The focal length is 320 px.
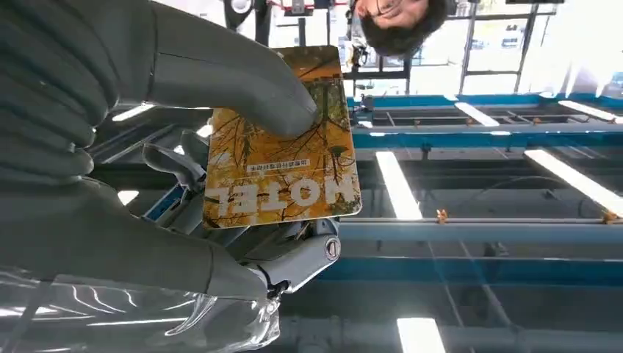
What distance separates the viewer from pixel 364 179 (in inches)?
146.64

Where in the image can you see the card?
[283, 151]
